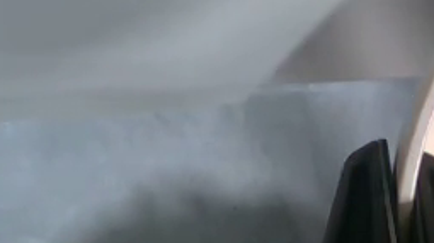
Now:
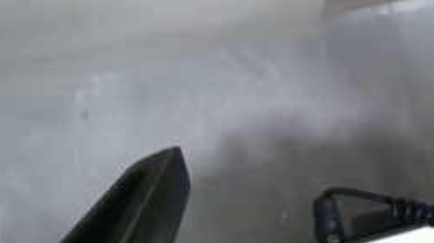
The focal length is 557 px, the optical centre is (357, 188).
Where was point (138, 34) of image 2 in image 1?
[99, 92]
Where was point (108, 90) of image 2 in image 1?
[16, 135]
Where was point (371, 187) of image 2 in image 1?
out of view
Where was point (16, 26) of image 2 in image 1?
[1, 77]
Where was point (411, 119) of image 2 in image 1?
[315, 187]
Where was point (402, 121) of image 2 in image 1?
[308, 188]
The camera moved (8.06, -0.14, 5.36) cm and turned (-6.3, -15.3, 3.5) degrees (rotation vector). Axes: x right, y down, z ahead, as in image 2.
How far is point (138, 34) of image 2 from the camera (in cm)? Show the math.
Match in image 1: (99, 92)
Lens distortion: small
Without the rotation = (99, 92) rotated by (6.3, 15.3, -3.5) degrees = (253, 49)
Shift in x = 253 - 138 = 115 px
Pixels from centre = 253 - 357 = -104 px
Depth = (focal length * move right - pixels from centre * move ahead) / shift = (557 * 8.06 - (-104) * 5.36) / 115 = (4489.42 - (-557.44)) / 115 = 5046.86 / 115 = 43.9 cm
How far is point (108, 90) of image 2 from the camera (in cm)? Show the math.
Match in image 1: (16, 135)
Lens distortion: small
Without the rotation = (16, 135) rotated by (6.3, 15.3, -3.5) degrees = (188, 96)
Shift in x = 188 - 108 = 80 px
Pixels from centre = 188 - 357 = -169 px
Depth = (focal length * move right - pixels from centre * move ahead) / shift = (557 * 8.06 - (-169) * 5.36) / 80 = (4489.42 - (-905.84)) / 80 = 5395.26 / 80 = 67.4 cm
